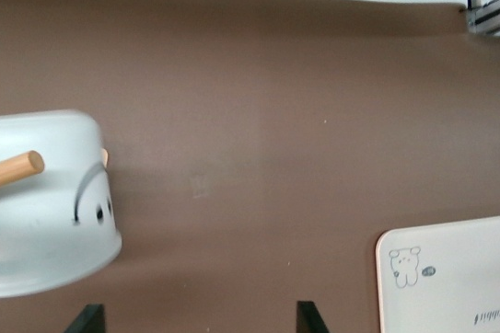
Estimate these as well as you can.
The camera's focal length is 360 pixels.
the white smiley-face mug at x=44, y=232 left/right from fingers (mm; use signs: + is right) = -83
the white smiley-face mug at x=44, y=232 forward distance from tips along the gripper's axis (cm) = 2.2
